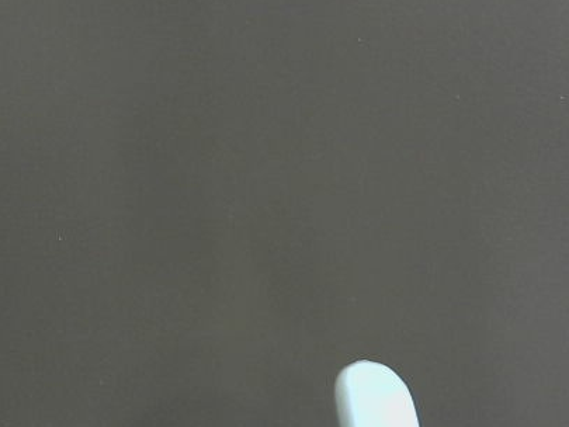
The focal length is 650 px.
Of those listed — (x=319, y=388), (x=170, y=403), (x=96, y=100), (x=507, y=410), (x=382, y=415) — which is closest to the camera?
(x=382, y=415)

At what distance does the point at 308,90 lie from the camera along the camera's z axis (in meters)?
0.31

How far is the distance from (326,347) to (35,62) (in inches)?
8.27

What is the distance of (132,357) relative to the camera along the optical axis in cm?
32.4

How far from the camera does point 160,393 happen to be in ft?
1.04

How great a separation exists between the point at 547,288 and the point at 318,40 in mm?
154

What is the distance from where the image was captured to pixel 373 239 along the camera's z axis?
0.29 meters

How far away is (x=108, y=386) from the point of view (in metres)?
0.33

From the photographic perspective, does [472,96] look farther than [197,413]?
No

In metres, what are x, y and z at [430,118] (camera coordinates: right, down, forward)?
(0.066, -0.043, 0.291)

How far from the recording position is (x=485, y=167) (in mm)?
283

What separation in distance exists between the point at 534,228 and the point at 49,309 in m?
0.24

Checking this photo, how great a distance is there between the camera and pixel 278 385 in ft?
0.99

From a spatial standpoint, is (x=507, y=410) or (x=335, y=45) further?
(x=335, y=45)

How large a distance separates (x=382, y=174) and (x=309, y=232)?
4.3 centimetres

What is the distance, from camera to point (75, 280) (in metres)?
0.34

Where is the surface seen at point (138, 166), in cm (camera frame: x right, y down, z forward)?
(-7.2, -2.3, 33.1)

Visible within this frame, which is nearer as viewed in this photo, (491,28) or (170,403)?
(491,28)

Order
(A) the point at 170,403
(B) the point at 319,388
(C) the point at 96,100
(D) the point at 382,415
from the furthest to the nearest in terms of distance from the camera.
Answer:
(C) the point at 96,100
(A) the point at 170,403
(B) the point at 319,388
(D) the point at 382,415

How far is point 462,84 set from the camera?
288 mm

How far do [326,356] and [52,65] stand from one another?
0.20 m

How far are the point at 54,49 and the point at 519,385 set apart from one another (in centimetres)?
28.1

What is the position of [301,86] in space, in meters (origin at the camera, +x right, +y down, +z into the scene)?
(0.008, -0.060, 0.310)
